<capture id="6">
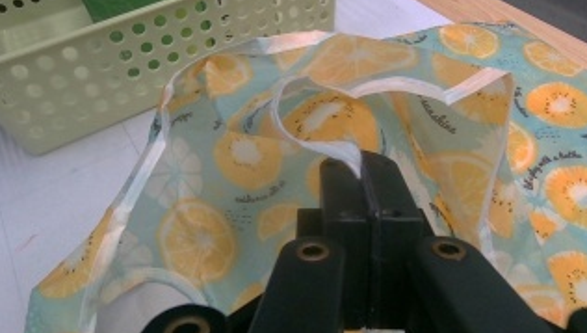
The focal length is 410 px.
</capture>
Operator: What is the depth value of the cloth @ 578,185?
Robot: 24.5 cm.
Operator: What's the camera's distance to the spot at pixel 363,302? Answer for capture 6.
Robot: 8.2 cm.
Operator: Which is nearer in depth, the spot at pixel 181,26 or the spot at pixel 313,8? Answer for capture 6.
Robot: The spot at pixel 181,26.
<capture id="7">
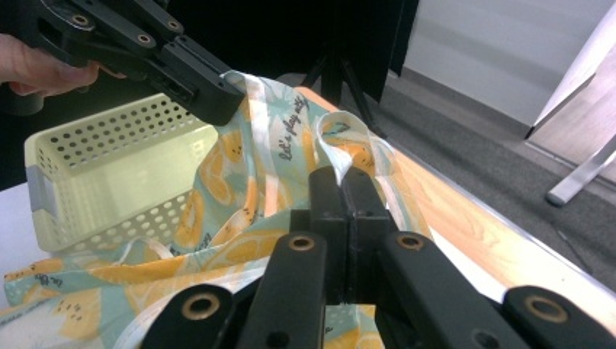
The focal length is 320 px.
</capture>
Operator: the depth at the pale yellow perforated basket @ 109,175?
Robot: 46.9 cm.
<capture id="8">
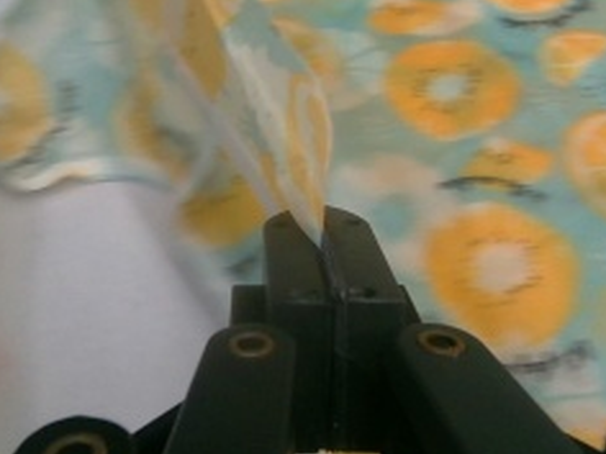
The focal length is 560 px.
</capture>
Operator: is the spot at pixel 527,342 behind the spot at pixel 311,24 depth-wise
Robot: No.
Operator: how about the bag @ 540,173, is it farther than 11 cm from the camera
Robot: Yes.
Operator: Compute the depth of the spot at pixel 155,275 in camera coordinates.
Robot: 17.7 cm.
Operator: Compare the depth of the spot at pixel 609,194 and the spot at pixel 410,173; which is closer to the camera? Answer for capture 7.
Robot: The spot at pixel 410,173.
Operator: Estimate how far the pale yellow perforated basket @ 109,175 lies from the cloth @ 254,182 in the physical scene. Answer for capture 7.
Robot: 42.3 cm.
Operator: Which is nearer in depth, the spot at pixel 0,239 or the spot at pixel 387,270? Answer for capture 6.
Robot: The spot at pixel 387,270.
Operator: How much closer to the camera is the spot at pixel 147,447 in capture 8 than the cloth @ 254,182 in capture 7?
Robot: 8.1 cm.
